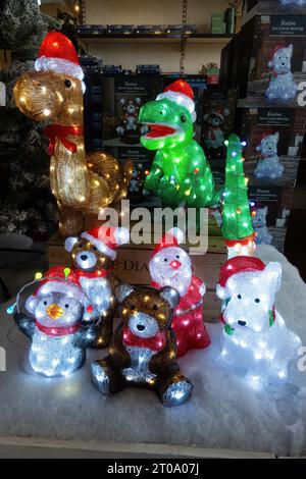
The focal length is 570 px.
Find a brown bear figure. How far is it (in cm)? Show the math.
Pixel: (98, 276)
Opposite edges: (96, 227), (101, 348)
Size in pixels = sqrt((101 - 96)^2 + (348 - 227)^2) = 121 px
Real size: about 22.6 cm
Distance = focal length * real size / size in pixels = 570 * 22.6 / 121 = 106.5 cm
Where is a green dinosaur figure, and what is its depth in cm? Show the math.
Pixel: (176, 151)
Opposite edges: (164, 91), (189, 207)
Size in pixels = sqrt((189 - 164)^2 + (207 - 91)^2) = 119 px
Real size: about 24.8 cm
Distance = focal length * real size / size in pixels = 570 * 24.8 / 119 = 118.8 cm
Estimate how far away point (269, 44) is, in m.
1.463
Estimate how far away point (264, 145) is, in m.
1.562
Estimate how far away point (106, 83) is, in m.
1.533
